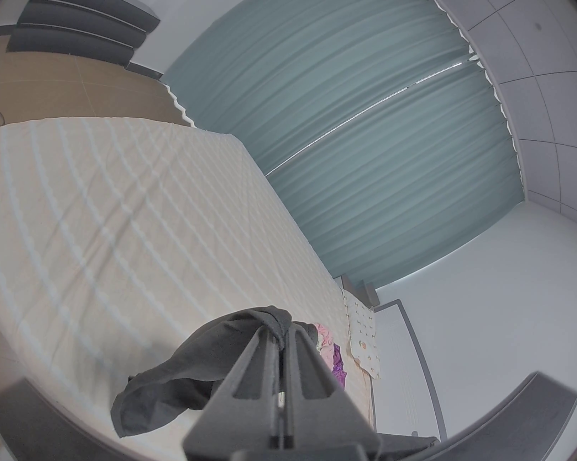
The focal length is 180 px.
**Work out how much farther the spot at 330,150 lies from the camera than the spot at 154,282 does.
[1] 2.59 m
[2] 1.19 m**
2

**How far is the spot at 393,148 from me, looking through this camera?
[1] 0.57 m
[2] 2.22 m
[3] 1.42 m
[4] 0.90 m**
3

**Camera distance of the spot at 304,175?
[1] 4.10 m
[2] 1.63 m
[3] 1.03 m
[4] 2.59 m**
2

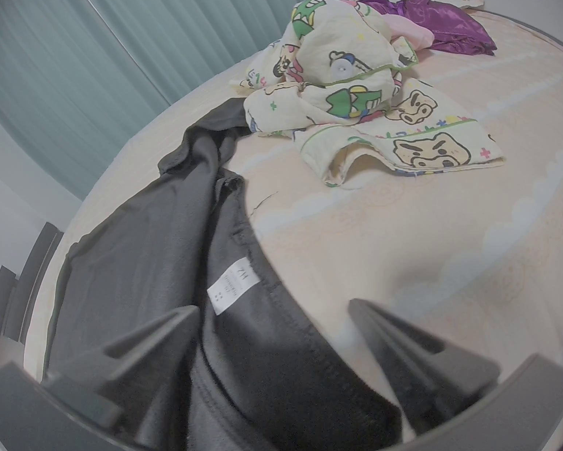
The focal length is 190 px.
**Work out how much farther the spot at 234,164 lies from the camera than the spot at 366,207 does.
[1] 0.33 m
[2] 0.12 m
[3] 0.20 m
[4] 0.08 m**
4

**How far is the spot at 161,227 from me, looking through this camera?
[1] 0.11 m
[2] 0.04 m
[3] 0.07 m
[4] 0.17 m**
4

**Camera distance of the spot at 198,344?
[1] 0.04 m
[2] 0.09 m**
2

